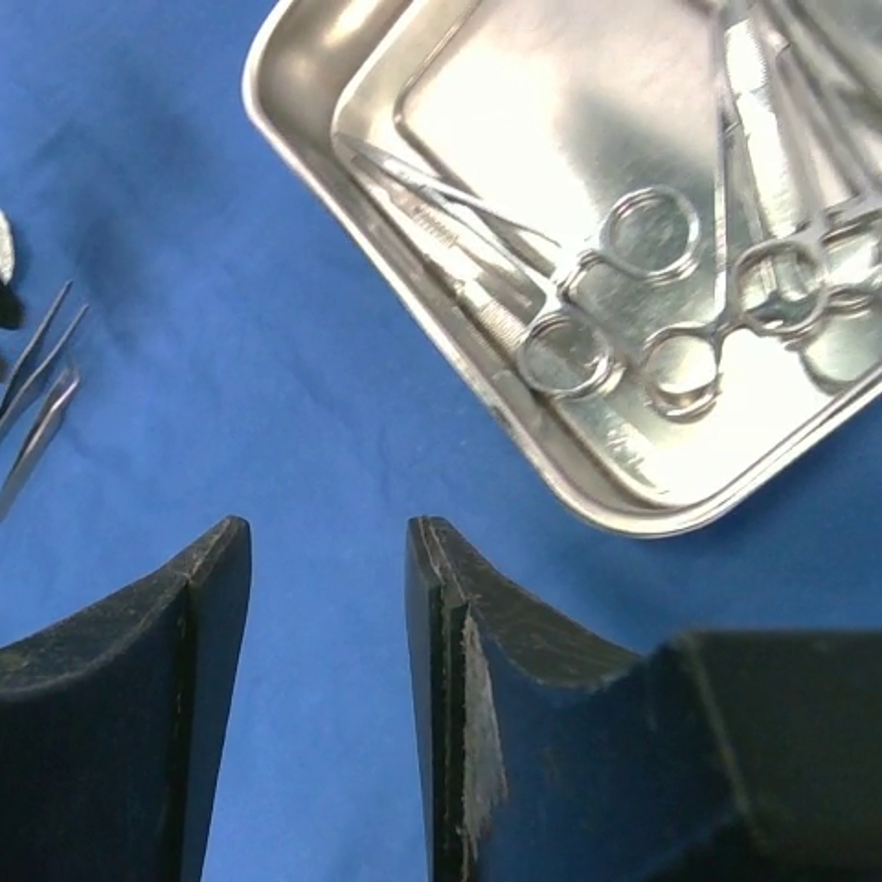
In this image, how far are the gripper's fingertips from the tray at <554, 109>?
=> The tray at <554, 109> is 18.3 centimetres away.
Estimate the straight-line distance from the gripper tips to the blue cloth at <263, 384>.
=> The fingertips are 16.8 centimetres from the blue cloth.
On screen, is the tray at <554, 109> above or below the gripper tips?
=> The tray at <554, 109> appears above the gripper tips in the photo.
